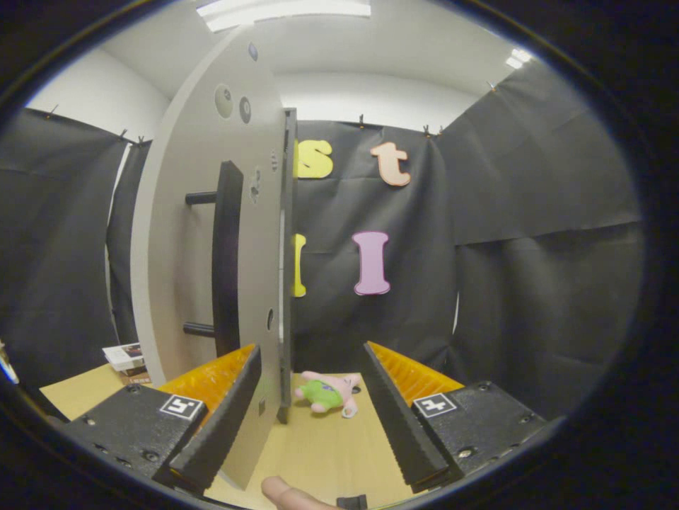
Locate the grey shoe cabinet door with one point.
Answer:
[184,233]

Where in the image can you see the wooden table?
(327, 453)

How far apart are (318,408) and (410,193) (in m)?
1.033

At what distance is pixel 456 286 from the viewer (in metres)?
0.990

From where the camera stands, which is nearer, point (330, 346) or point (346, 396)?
point (346, 396)

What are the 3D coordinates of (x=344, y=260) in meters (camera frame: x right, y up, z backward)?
(0.023, -0.025, -0.984)

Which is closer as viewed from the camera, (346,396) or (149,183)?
(149,183)

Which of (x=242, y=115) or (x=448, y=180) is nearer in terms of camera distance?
(x=242, y=115)

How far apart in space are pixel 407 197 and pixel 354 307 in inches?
24.00

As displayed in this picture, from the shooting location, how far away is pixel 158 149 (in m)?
0.116

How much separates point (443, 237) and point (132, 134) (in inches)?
78.61

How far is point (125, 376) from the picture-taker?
402 mm

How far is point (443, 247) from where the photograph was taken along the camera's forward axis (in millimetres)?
1006

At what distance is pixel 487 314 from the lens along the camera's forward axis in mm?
754

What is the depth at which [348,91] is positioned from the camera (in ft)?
4.754

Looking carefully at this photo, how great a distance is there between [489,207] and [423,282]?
18.80 inches

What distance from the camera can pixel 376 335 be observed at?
0.968 meters

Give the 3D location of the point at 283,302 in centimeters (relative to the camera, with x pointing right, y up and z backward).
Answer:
(-10.8, -10.6, -43.5)

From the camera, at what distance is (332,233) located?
995 mm
